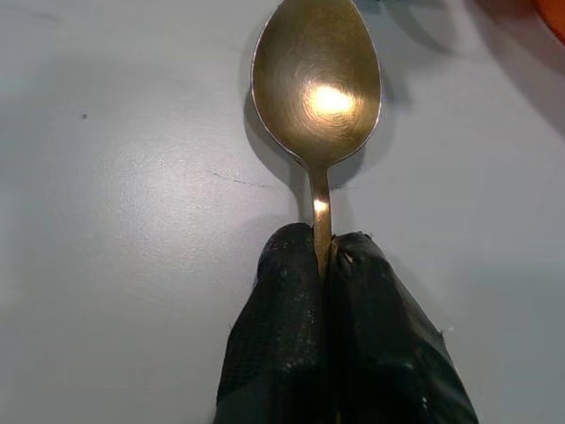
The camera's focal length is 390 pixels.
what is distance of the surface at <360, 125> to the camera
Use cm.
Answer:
11.0
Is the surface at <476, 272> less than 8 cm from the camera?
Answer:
no
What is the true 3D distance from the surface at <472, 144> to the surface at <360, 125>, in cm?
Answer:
5.1
